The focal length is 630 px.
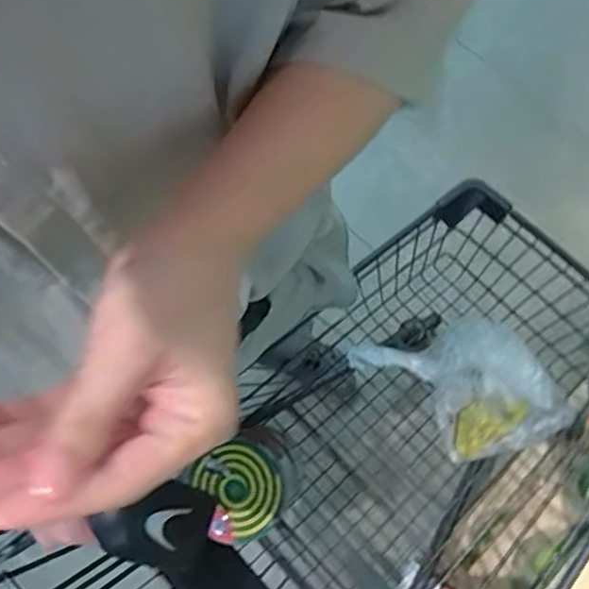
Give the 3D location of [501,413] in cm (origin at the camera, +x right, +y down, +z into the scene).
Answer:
(33.3, 19.2, 100.8)

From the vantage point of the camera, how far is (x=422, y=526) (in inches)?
40.66

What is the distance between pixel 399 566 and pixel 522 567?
0.632 ft

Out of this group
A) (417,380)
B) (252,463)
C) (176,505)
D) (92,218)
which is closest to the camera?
(92,218)

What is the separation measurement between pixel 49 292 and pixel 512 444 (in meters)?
0.860

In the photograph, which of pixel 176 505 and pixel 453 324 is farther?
pixel 453 324

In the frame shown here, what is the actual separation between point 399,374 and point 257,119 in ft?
2.562

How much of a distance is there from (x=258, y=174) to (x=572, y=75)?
194.2 centimetres

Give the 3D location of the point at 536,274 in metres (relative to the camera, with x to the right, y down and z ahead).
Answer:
(0.371, -0.031, 0.960)

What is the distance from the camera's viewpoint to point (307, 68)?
1.143 feet

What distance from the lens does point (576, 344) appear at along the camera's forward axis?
3.323ft

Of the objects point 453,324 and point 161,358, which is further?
point 453,324

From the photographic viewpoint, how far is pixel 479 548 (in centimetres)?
103.9

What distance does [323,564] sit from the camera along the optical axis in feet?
3.502

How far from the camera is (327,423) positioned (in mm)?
1099

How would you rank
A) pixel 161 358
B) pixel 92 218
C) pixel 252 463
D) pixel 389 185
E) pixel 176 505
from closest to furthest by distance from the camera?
1. pixel 161 358
2. pixel 92 218
3. pixel 176 505
4. pixel 252 463
5. pixel 389 185

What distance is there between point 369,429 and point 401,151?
0.915 meters

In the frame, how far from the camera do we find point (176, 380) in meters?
0.246

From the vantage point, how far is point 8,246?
307 millimetres

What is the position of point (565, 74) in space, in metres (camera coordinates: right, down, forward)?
(0.859, -0.698, 1.990)

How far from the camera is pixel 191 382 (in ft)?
0.812

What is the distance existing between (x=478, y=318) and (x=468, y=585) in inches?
16.74

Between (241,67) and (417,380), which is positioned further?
(417,380)
